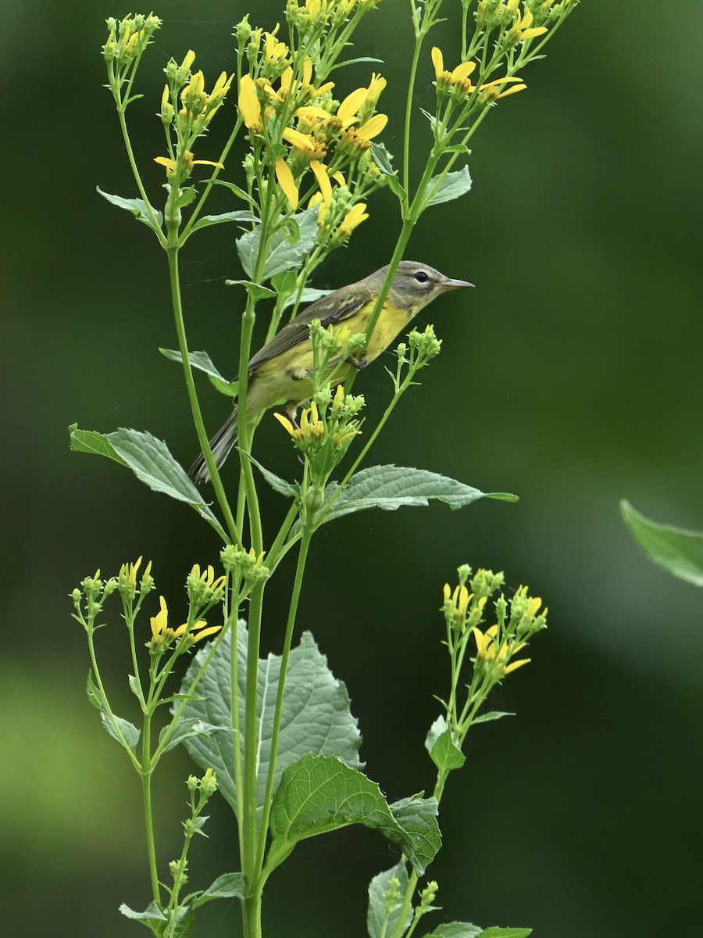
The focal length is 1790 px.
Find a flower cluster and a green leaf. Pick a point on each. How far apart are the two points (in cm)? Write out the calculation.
Flower cluster: pixel (310, 130), depth ≈ 51.8 cm
Green leaf: pixel (399, 492), depth ≈ 53.8 cm
Gap in the image plane ≈ 10.8 cm
Depth gap = 53.8 − 51.8 = 2.0 cm
Straight-line distance = √(gap in the image plane² + depth gap²) = √(10.8² + 2.0²) = 11.0 cm
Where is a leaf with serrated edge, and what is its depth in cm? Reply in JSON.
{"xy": [299, 714], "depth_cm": 59.3}
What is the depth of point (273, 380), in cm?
68.7
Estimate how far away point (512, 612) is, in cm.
56.5
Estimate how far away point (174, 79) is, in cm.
52.3
